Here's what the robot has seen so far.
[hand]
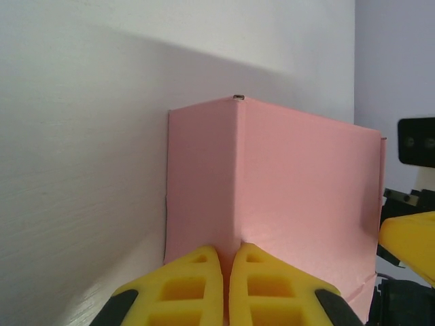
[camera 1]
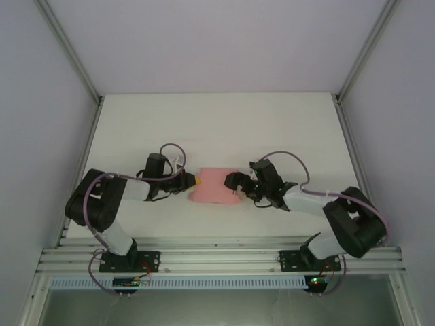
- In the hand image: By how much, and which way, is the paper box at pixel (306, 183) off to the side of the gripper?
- 39 mm to the right
